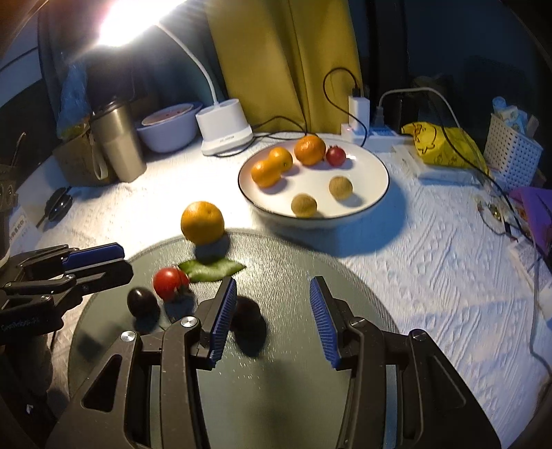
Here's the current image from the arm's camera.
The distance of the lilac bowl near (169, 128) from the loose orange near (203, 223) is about 11.0 inches.
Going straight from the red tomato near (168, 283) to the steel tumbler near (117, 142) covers 12.0 inches.
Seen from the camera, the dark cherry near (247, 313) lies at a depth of 5.3 inches.
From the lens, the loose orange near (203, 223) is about 7.3 inches away.
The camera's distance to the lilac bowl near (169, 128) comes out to 13.6 inches.
